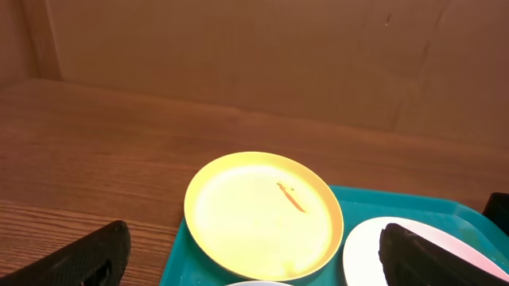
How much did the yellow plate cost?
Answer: The photo doesn't show what the plate cost, so I can't tell.
Quick one: lateral offset from the jaws to the yellow-green plate located at (262, 214) in m? Round it. Count right as positive.
Answer: 0.01
How far to the side of the end effector does the white plate located at (366, 254) lie in m? Round it. Use signs: + is right.
Answer: 0.12
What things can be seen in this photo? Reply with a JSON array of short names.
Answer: ["yellow plate", "white plates", "small orange mark or piece", "teal tray", "brown wood-grain surface", "black gripper fingers"]
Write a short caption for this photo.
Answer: Plates on a teal tray
Measure how far the white plate located at (366, 254) sits above or below the gripper's centerline in the wrist view. (in m) Round it. Use signs: + is up.
Answer: -0.16
